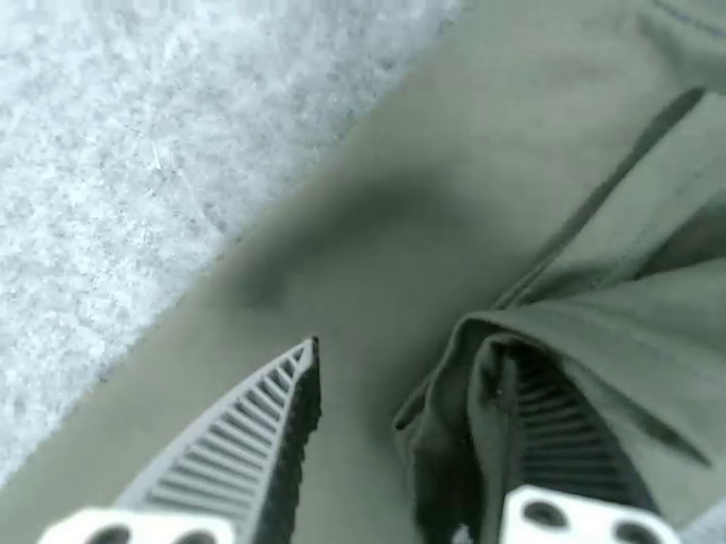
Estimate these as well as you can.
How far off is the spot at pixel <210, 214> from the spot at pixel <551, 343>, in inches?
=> About 4.1 in.
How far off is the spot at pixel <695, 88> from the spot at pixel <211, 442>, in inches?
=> About 5.8 in.
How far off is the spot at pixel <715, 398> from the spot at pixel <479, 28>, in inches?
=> About 4.4 in.
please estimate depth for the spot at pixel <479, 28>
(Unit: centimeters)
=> About 14.8 cm.
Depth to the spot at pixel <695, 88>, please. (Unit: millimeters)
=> About 137 mm.
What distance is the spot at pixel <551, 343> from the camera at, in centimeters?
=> About 11.2 cm.
